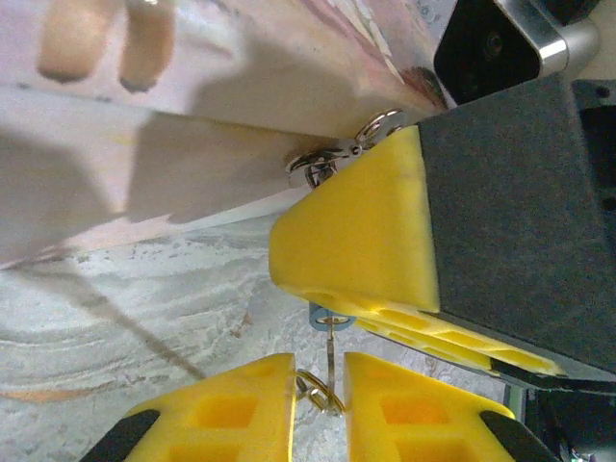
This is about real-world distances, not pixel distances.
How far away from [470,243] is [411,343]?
0.04 metres

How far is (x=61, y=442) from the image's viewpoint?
0.08 metres

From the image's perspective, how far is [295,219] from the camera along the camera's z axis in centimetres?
9.1

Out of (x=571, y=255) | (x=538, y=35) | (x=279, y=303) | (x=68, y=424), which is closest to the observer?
(x=571, y=255)

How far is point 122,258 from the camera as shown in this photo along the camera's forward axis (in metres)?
0.11

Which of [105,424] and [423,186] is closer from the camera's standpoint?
[423,186]

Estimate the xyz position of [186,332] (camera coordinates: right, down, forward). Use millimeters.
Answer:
(-40, 32, 118)

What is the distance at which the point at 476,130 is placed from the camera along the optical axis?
6.7cm

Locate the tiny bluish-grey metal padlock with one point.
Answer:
[320,314]

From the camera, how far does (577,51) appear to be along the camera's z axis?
0.359ft

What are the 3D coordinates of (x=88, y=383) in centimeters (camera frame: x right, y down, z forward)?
(-5.5, 3.7, 9.2)

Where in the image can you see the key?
(329, 349)

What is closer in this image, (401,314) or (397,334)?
(401,314)

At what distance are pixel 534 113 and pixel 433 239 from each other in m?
0.03

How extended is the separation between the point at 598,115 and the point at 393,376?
0.194 ft

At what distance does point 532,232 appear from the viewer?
0.06m

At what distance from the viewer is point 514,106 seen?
0.06m

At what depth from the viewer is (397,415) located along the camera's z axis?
72mm
